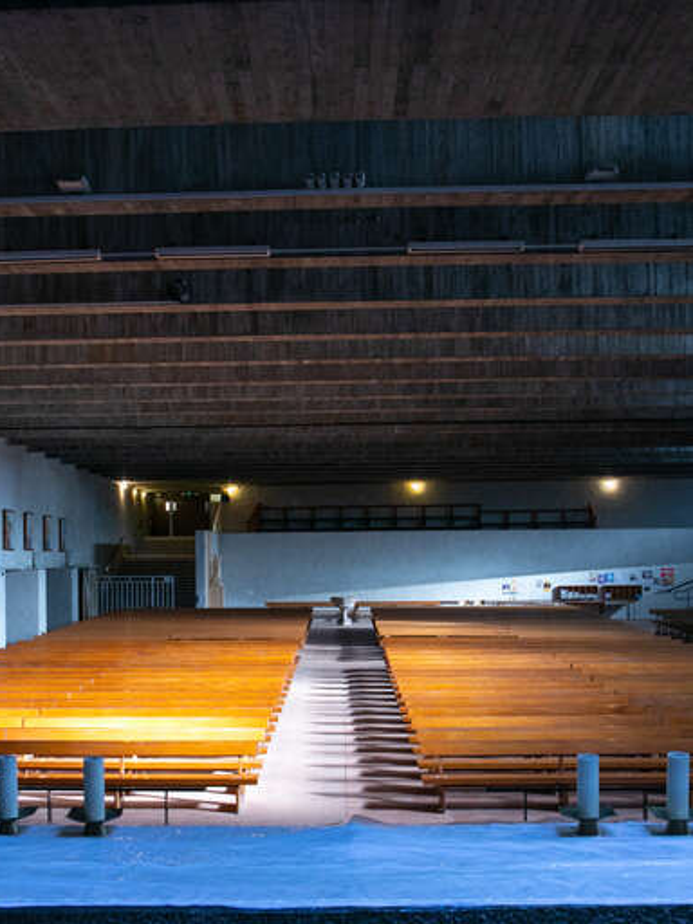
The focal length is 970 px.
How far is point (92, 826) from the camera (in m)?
3.60
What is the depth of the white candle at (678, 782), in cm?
305.5
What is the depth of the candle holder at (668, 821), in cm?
267.3
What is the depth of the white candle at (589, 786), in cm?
340.6
